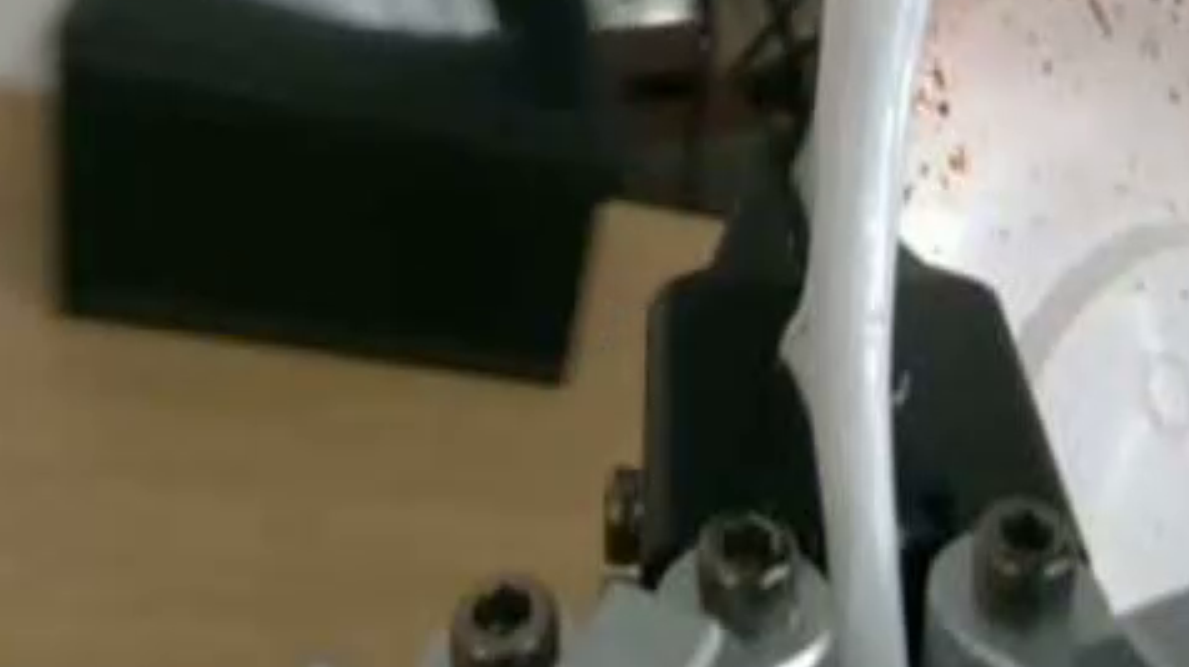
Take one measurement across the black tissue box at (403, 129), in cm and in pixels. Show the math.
Actual size ~ 19.9 cm
Edge pixels: (61, 81), (615, 159)
Size in the image = sqrt((615 - 61)**2 + (159 - 81)**2) = 559 px
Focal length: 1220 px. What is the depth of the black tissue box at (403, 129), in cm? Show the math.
Distance from the camera = focal length * actual size / size in the image = 1220 * 19.9 / 559 = 43.4 cm
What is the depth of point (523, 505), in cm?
46.4
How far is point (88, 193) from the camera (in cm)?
44.7
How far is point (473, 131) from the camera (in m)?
0.461
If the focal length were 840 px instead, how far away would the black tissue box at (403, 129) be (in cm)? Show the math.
Distance from the camera = focal length * actual size / size in the image = 840 * 19.9 / 559 = 29.9 cm
